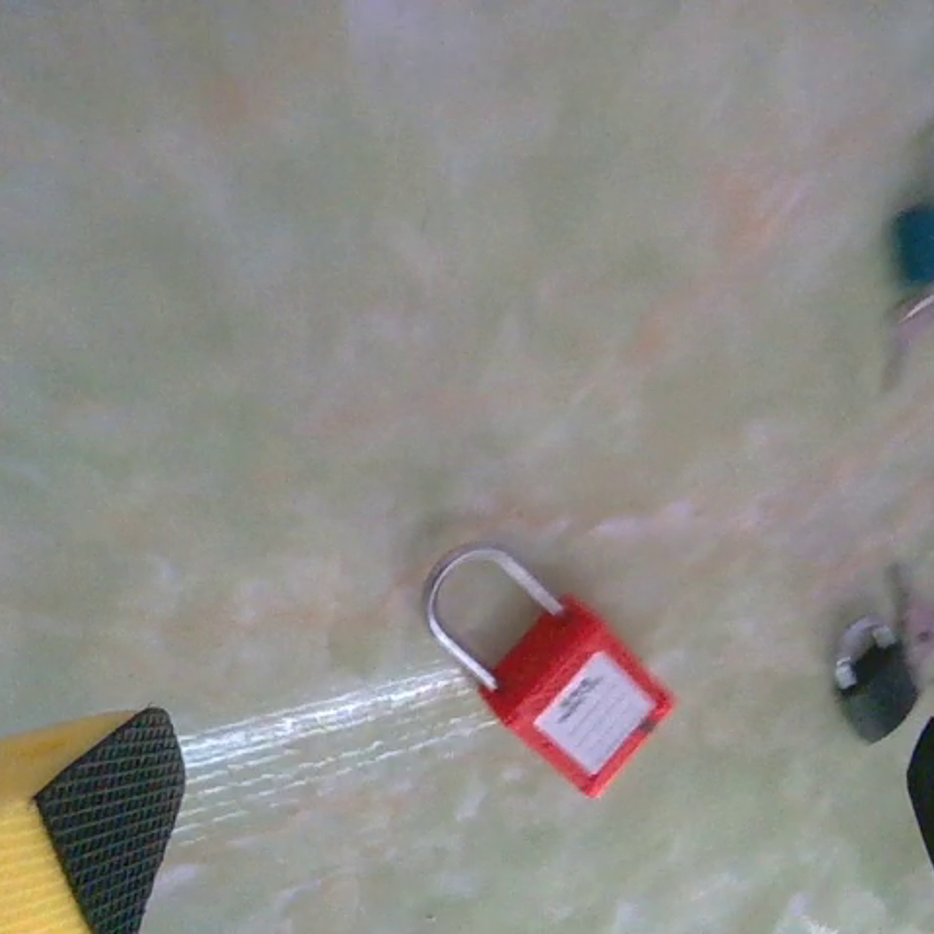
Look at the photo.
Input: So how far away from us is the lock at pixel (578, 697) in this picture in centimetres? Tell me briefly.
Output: Somewhere near 21.5 cm.
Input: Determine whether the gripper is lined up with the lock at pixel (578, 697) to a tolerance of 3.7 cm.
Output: no
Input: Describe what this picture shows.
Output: A red padlock with a white label lies on a mottled surface, with a dark padlock and a partly visible teal object to the right and gripper fingertips at the edges.
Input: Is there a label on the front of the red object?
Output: Yes, a white one.
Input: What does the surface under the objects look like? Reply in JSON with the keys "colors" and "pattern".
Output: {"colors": ["pale green", "grey", "pinkish orange"], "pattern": "mottled, marble-like"}
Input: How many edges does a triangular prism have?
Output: A triangular prism has nine edges.
